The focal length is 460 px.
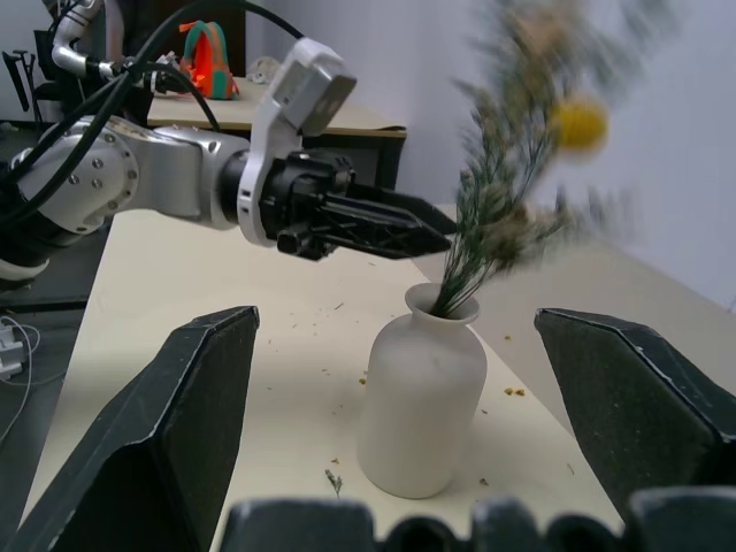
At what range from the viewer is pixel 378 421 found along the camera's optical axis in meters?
0.295

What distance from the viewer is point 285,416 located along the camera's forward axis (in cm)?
35.8

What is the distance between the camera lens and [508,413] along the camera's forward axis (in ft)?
1.288

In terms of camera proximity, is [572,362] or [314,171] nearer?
[572,362]

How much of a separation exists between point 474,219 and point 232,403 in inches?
6.86

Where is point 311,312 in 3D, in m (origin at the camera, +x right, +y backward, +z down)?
(-0.057, -0.494, 0.040)

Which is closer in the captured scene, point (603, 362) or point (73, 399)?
point (603, 362)

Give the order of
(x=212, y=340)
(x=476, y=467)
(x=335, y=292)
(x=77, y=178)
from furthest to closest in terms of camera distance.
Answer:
(x=335, y=292), (x=476, y=467), (x=77, y=178), (x=212, y=340)

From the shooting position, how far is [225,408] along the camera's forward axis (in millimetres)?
79

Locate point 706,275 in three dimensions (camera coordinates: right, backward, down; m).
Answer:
(0.473, -0.622, 0.000)

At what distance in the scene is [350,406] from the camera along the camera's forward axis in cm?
37.6

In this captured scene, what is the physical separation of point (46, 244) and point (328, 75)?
0.197 m

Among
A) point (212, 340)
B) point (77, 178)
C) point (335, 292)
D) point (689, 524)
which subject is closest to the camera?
point (689, 524)

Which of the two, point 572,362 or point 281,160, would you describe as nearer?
point 572,362

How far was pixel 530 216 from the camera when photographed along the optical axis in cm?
22.3

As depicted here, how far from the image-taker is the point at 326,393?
0.385 m

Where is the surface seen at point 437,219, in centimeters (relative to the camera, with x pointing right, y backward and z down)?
(4.2, -26.1, -3.2)

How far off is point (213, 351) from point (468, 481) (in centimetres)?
30.4

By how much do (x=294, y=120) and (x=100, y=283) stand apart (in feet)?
1.199

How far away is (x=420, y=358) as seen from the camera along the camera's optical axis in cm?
27.0

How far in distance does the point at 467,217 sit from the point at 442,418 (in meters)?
0.125

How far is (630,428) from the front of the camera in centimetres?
7.2
